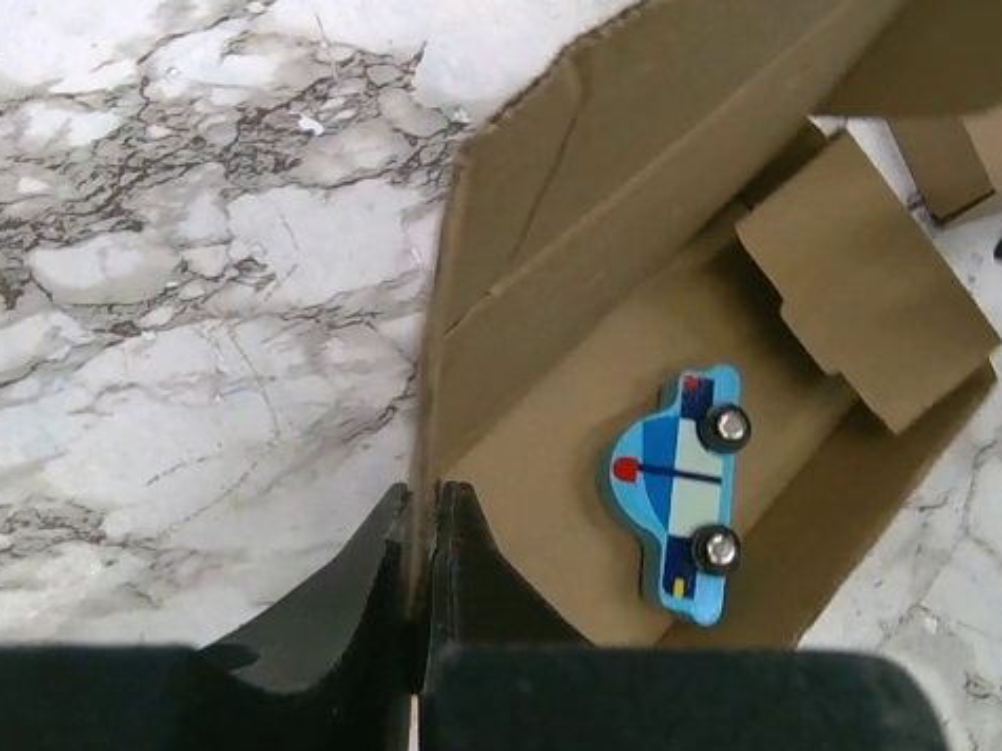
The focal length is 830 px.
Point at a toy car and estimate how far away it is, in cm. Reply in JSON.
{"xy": [667, 473], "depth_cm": 25.7}
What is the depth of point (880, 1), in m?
0.18
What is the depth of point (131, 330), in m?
0.24
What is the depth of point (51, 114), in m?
0.25
